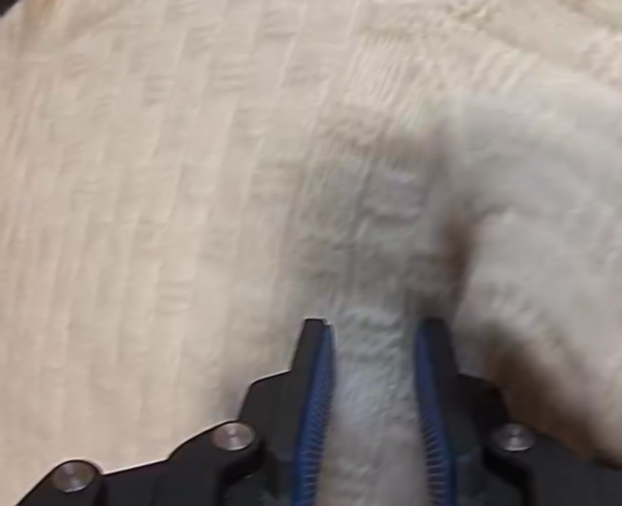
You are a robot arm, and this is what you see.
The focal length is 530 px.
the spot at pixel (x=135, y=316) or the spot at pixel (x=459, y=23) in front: The spot at pixel (x=459, y=23).
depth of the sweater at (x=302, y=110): 144 millimetres.
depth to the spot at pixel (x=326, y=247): 131 millimetres.
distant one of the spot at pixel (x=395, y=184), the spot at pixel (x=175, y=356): The spot at pixel (x=175, y=356).
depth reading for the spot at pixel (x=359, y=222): 128 millimetres.
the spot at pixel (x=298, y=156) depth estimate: 140 millimetres.
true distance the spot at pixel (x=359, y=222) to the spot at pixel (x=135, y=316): 82 millimetres.
